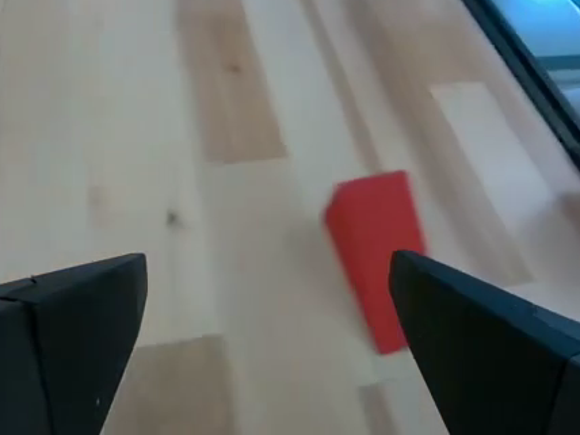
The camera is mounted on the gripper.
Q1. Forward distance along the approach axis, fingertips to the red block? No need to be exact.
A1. 68 mm

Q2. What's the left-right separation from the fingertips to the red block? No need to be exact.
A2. right 49 mm

